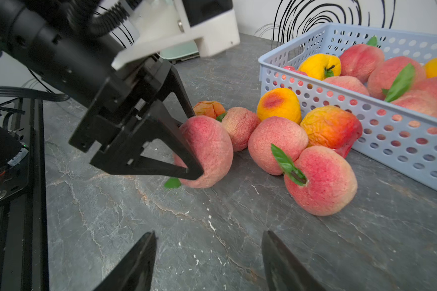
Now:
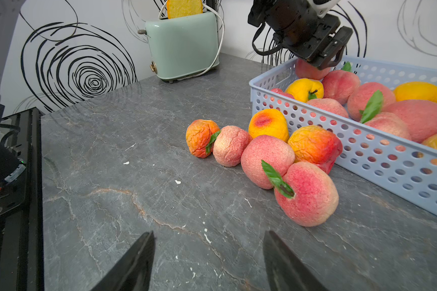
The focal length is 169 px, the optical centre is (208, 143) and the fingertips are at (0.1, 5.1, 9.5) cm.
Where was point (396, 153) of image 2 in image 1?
[426, 137]
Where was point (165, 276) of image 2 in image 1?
[167, 263]
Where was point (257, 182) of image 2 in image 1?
[265, 168]
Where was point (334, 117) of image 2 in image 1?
[354, 96]
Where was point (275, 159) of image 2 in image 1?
[286, 143]
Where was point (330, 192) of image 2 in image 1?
[349, 180]
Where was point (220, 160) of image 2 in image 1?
[225, 145]
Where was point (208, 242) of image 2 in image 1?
[213, 230]
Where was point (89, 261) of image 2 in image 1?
[91, 246]
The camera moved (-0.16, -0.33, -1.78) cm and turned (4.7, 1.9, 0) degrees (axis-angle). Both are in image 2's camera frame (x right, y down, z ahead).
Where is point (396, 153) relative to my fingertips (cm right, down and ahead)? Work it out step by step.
Match in image 1: (426, 137)
Lens distortion: small
Without the rotation = (426, 137) rotated by (-4.7, -1.9, 0) degrees = (412, 151)
Disparity in x = 412 − 396 = 16 px
Pixels from centre = 412 − 208 = 204 px
Depth = (focal length × move right − pixels from centre × move ahead) ÷ disparity = (169 × (-0.16) − 204 × (-1.78)) ÷ 16 = (-27.04 − (-363.12)) ÷ 16 = 336.08 ÷ 16 = 21.0 cm
Right of the camera ≈ 23.5 cm
Down from the camera ≈ 1.3 cm
Offset = (right, down, depth) − fingertips = (23.5, 1.3, 21.0) − (0.1, 5.1, 9.5) = (23.4, -3.8, 11.5) cm
If I closed now, would that point be between the fingertips? no
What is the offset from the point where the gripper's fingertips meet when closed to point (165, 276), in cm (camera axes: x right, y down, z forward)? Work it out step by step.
Match in image 1: (167, 263)
Lens distortion: small
Without the rotation = (167, 263) rotated by (-4.7, -1.9, 0) degrees = (158, 286)
Disparity in y = 286 − 276 = 10 px
Pixels from centre = 286 − 143 = 143 px
Depth = (focal length × move down − pixels from centre × move ahead) ÷ disparity = (169 × (-0.33) − 143 × (-1.78)) ÷ 10 = (-55.77 − (-254.54)) ÷ 10 = 198.77 ÷ 10 = 19.9 cm
Right of the camera ≈ -5.1 cm
Down from the camera ≈ 14.7 cm
Offset = (right, down, depth) − fingertips = (-5.1, 14.7, 19.9) − (0.1, 5.1, 9.5) = (-5.2, 9.6, 10.4) cm
If I closed now, would that point be between the fingertips? no
